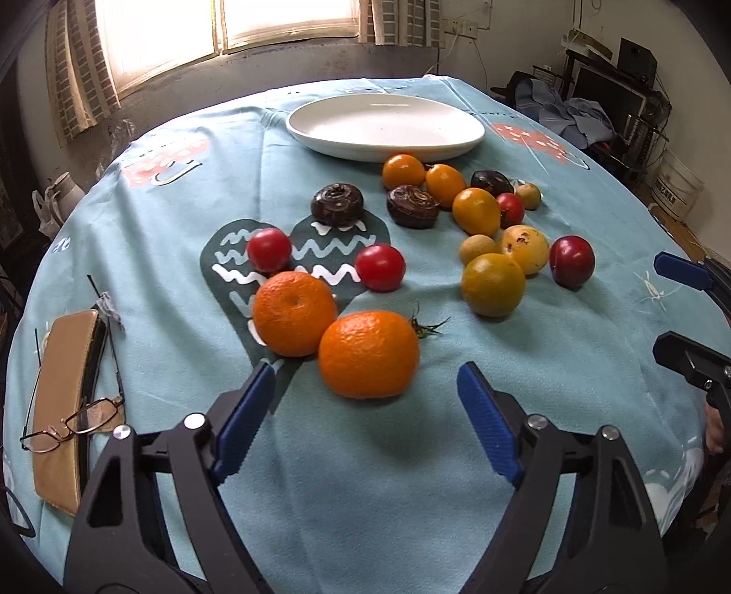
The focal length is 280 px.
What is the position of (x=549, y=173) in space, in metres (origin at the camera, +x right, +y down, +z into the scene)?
(0.233, -0.148, 0.278)

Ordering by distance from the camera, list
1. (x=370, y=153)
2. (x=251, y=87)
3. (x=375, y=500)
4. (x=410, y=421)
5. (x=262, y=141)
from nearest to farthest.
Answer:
(x=375, y=500) < (x=410, y=421) < (x=370, y=153) < (x=262, y=141) < (x=251, y=87)

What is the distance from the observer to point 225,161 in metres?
0.29

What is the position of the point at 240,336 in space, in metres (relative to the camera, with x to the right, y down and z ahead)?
(-0.073, 0.027, 0.150)

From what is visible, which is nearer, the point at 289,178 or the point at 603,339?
the point at 603,339

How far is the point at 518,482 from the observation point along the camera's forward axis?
5.3cm

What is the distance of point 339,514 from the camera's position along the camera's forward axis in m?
0.10

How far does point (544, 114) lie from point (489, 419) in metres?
1.23

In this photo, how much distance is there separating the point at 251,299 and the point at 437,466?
14.2 centimetres

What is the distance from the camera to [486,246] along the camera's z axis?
17.5cm

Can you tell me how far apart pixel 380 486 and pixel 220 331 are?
0.12 meters

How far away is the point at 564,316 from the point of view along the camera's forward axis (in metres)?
0.16

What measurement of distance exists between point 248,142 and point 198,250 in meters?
0.21

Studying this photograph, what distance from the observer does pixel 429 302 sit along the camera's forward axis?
0.17m

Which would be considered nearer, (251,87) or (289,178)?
(289,178)

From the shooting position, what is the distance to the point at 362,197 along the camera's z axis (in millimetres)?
219

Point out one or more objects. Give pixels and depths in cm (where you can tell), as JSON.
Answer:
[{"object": "empty white plate", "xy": [384, 153], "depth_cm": 24.1}, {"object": "brown case", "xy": [64, 365]}, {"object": "dark red fruit", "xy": [572, 260], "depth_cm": 15.8}]

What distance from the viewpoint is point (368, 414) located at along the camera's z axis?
12.6 cm
